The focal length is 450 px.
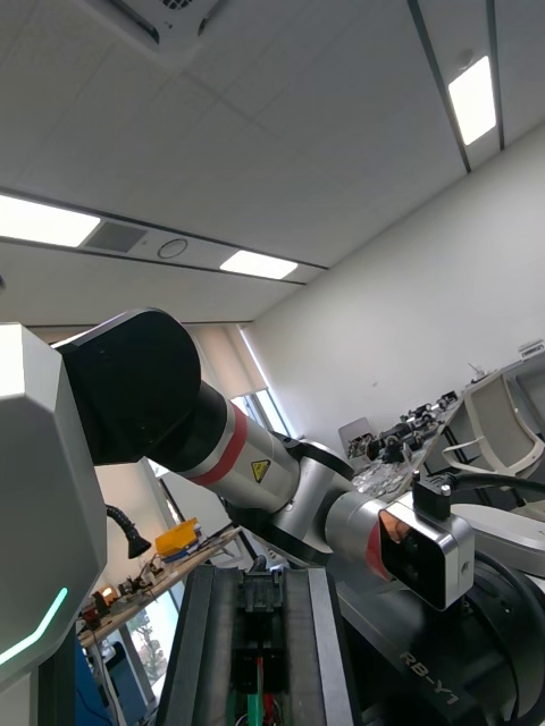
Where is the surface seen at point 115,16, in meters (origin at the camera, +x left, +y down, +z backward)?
(0.522, -1.206, -1.526)

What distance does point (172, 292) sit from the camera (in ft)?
12.99

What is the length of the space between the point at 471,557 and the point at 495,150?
194.96 inches

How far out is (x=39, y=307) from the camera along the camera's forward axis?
3186 mm

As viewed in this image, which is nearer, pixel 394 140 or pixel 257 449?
pixel 257 449

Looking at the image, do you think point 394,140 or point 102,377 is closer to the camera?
point 102,377

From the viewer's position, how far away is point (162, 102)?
6.652 ft

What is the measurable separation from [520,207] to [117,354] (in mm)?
4820

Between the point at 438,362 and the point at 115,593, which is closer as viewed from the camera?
the point at 115,593

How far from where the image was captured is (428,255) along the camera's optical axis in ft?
15.19

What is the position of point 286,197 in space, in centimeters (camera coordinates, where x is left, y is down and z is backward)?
(-15.4, -125.0, -334.3)

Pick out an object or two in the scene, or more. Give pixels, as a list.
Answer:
- plug (261,600)

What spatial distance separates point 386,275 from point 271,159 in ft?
8.03

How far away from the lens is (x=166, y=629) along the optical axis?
343.5 cm

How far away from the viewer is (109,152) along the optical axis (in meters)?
2.15

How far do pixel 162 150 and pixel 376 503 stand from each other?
2329mm

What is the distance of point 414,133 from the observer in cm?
329.1

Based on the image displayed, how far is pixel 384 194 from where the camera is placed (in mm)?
4053
